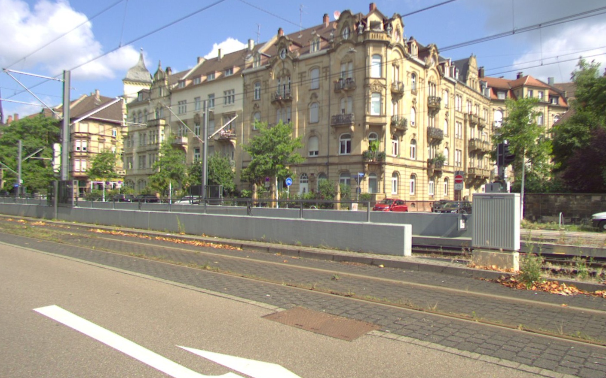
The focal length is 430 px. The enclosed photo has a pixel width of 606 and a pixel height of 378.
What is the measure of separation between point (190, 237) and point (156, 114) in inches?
2300

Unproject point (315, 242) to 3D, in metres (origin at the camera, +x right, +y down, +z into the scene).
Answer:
(0.31, 1.24, 10.25)

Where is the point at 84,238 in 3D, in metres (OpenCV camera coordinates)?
(-6.79, 1.49, 13.62)

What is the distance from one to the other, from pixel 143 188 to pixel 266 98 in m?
21.5

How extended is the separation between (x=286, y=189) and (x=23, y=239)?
29341 millimetres

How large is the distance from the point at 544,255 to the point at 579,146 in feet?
91.9

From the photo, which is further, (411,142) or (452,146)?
(452,146)

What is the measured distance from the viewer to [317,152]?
4502 centimetres

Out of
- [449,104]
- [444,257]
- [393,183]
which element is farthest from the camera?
[449,104]

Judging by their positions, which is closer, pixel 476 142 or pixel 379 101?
pixel 379 101

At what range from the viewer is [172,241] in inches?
510

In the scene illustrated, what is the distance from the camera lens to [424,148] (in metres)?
48.1

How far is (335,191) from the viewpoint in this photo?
3610cm

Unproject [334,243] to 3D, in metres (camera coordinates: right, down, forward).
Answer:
(0.72, 1.22, 9.87)

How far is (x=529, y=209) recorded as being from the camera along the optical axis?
85.8 feet

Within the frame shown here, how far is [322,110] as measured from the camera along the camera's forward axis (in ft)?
147

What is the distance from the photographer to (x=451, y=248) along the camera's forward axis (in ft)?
47.7

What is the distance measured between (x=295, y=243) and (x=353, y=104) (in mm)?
33280

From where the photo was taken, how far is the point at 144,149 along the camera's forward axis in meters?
68.1

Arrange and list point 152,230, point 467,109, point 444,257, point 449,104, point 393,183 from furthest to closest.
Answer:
point 467,109
point 449,104
point 393,183
point 152,230
point 444,257

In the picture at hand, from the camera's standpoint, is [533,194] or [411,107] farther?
[411,107]

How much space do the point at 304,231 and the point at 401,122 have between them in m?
35.4

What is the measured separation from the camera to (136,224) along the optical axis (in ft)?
51.7
